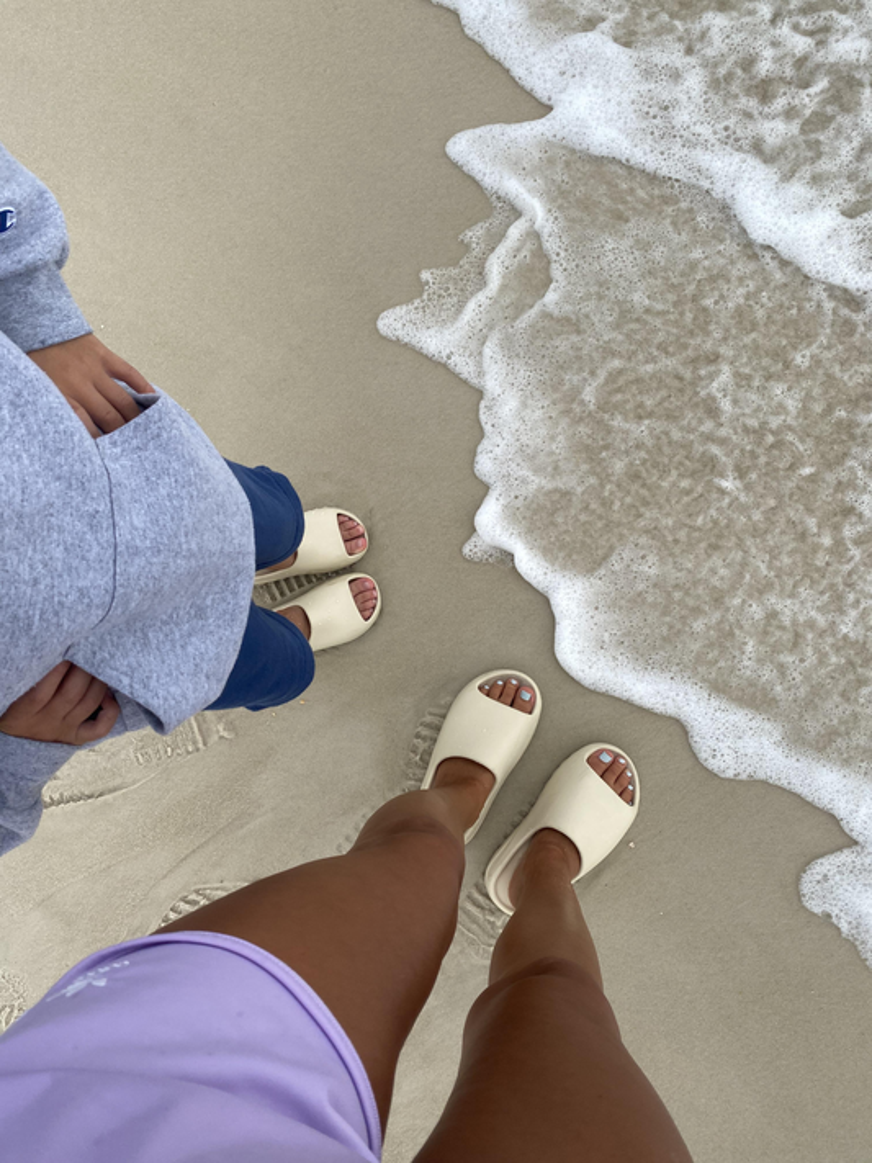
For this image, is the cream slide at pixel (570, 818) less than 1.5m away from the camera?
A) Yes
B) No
A
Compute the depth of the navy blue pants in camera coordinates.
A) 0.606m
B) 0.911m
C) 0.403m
B
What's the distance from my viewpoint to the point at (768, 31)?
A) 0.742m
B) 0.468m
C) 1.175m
C
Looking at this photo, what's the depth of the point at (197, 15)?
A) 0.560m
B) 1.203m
B
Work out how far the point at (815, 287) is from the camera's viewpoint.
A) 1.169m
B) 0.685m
A
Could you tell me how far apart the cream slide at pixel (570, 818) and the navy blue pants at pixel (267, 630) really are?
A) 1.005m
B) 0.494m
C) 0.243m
B
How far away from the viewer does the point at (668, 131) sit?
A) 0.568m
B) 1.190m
B
